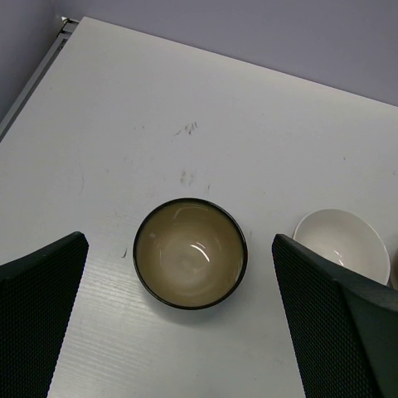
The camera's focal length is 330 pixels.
To grasp the round tan dark-rimmed bowl near column 189, row 253, the gripper must open about twelve centimetres.
Measured from the camera, the round tan dark-rimmed bowl near column 189, row 253 is forty centimetres away.
